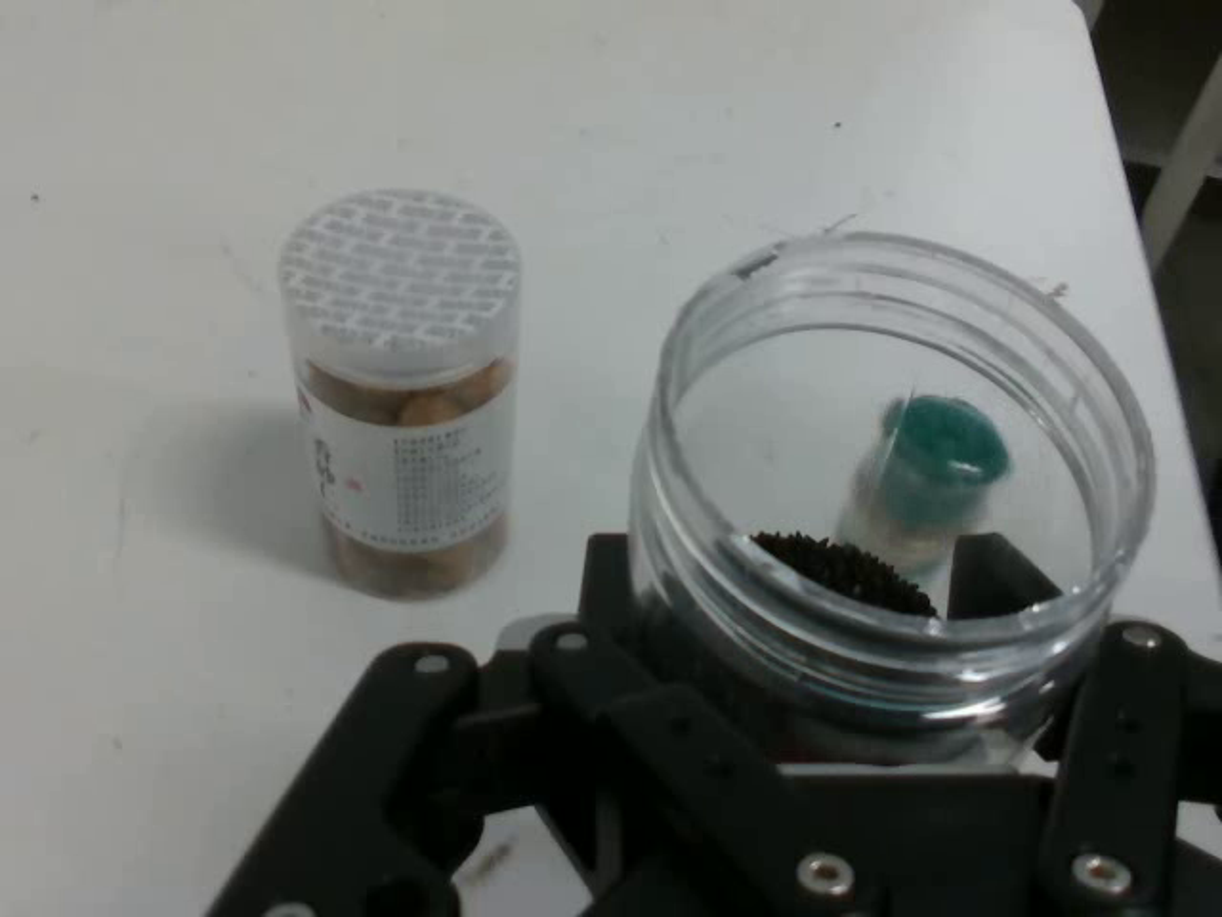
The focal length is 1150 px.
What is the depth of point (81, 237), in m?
0.475
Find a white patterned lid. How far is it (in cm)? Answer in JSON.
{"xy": [401, 281], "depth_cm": 30.7}
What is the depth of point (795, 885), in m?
0.092
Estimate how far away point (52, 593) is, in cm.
37.2
